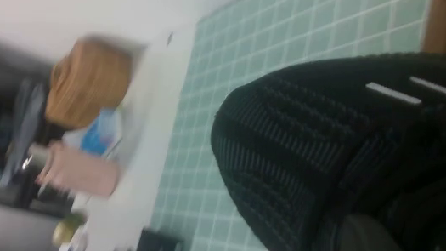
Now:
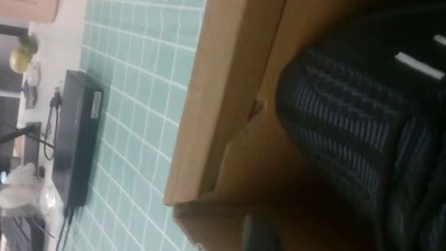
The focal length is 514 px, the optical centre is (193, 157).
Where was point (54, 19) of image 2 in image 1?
[112, 193]
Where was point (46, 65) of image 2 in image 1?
[94, 234]
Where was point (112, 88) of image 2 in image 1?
[196, 239]
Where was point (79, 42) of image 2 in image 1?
[147, 208]
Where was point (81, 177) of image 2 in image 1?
out of view
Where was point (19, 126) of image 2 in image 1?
out of view
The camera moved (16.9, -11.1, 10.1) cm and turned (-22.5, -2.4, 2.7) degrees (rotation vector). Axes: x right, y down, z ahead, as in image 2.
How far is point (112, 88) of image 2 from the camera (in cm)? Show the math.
Match in image 1: (196, 239)
Lens distortion: small
Without the rotation = (196, 239) rotated by (22.5, 2.4, -2.7) degrees = (217, 33)
Disparity in x = 217 - 112 = 105 px
Pixels from centre = 217 - 193 = 24 px
Depth = (focal length * move right - pixels from centre * move ahead) / disparity = (514 * 16.9 - 24 * 10.1) / 105 = (8686.6 - 242.4) / 105 = 8444.2 / 105 = 80.4 cm
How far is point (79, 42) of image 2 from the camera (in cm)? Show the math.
Match in image 1: (147, 208)
Lens distortion: small
Without the rotation = (147, 208) rotated by (22.5, 2.4, -2.7) degrees = (165, 3)
Disparity in x = 165 - 79 = 86 px
Pixels from centre = 165 - 193 = -28 px
Depth = (focal length * move right - pixels from centre * move ahead) / disparity = (514 * 16.9 - (-28) * 10.1) / 86 = (8686.6 - (-282.8)) / 86 = 8969.4 / 86 = 104.3 cm
